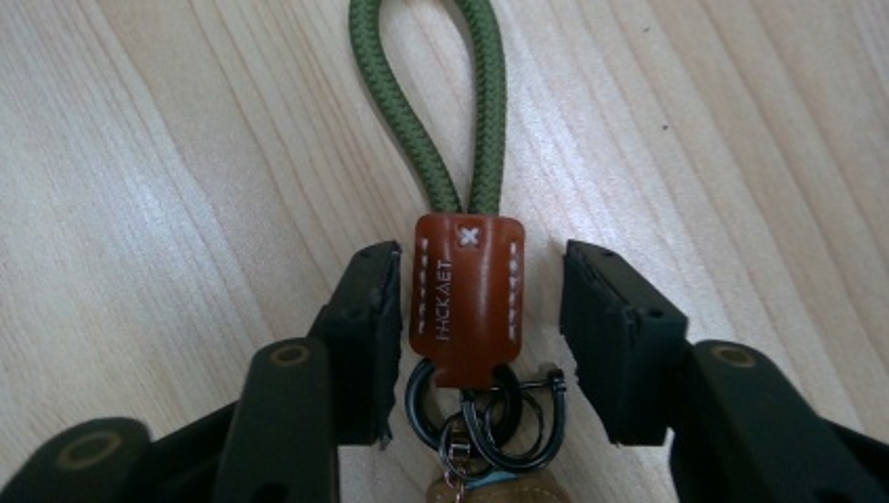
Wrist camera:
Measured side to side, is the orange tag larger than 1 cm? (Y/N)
Y
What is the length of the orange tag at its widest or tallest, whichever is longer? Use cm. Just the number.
3.8
